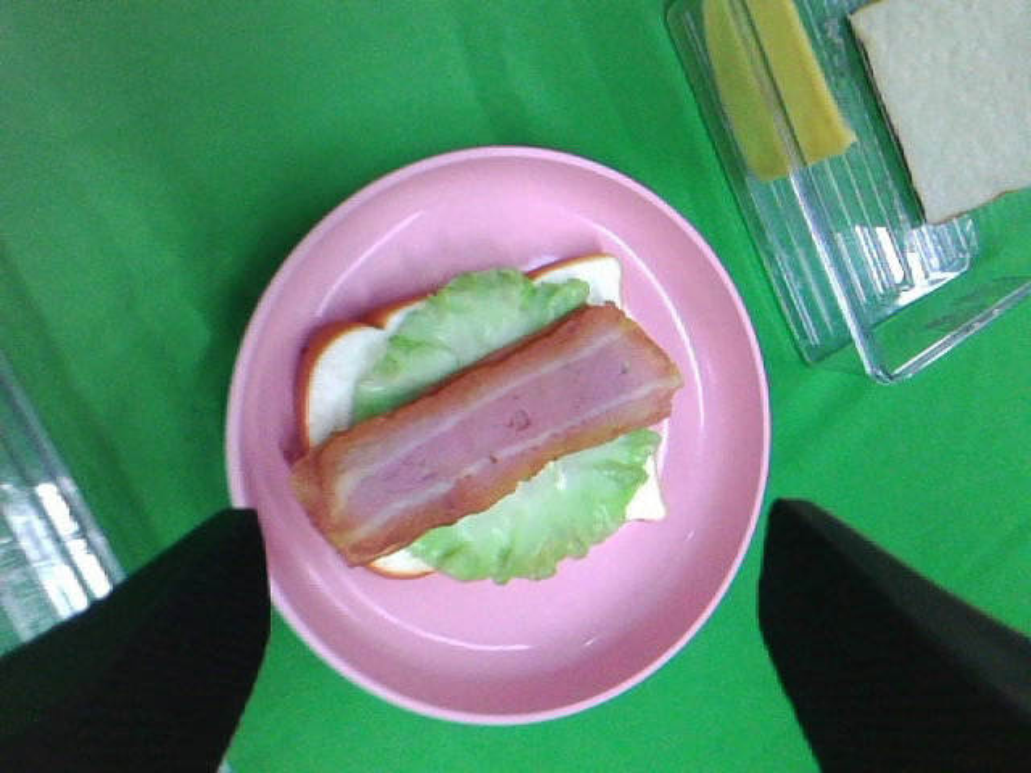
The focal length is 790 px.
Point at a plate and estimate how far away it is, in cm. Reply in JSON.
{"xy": [485, 653], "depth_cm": 30.6}
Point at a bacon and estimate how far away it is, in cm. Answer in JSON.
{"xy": [588, 379], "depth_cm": 29.4}
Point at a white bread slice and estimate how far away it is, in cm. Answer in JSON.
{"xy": [946, 60], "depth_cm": 35.4}
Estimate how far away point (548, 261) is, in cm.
31.4
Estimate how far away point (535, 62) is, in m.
0.32
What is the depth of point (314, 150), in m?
0.29
